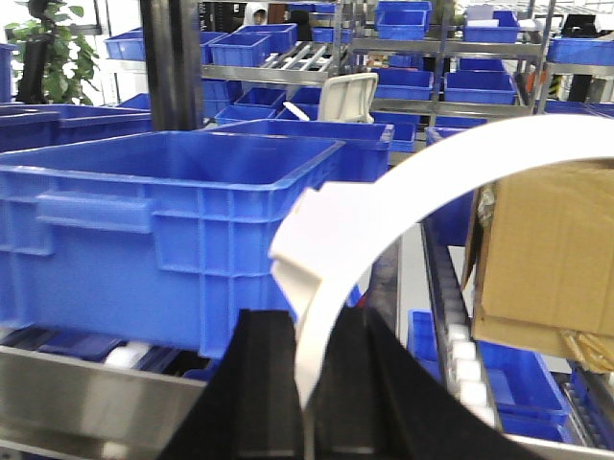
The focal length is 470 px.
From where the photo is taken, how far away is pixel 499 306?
18.51 inches

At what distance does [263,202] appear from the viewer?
1.294ft

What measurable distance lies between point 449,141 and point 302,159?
0.670 meters

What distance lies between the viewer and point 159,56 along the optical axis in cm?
82.7

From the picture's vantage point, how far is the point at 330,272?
10.3 centimetres

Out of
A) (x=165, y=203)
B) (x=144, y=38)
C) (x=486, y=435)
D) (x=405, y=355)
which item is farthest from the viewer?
(x=144, y=38)

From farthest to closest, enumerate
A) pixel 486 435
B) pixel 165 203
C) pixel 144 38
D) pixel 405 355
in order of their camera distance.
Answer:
pixel 144 38
pixel 165 203
pixel 405 355
pixel 486 435

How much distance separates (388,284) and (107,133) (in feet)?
2.240

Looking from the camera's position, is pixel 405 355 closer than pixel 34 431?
Yes

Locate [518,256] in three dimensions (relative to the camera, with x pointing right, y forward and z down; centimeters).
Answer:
(19.8, 45.1, 3.7)

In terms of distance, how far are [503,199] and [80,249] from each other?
0.394 meters

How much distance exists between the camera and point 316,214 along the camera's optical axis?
0.113m

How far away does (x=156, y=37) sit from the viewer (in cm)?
83.5

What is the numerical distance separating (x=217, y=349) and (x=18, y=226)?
21.8 centimetres

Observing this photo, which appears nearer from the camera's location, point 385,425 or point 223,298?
point 385,425

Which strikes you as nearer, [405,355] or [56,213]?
[405,355]

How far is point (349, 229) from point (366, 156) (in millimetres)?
723

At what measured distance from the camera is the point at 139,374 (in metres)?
0.361

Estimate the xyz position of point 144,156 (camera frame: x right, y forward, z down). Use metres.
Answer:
(-0.255, 0.748, -0.095)

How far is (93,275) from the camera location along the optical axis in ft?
1.484

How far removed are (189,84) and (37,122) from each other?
302 millimetres

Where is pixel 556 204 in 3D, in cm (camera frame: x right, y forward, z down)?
(22.1, 42.7, -1.1)

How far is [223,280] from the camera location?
0.422 meters
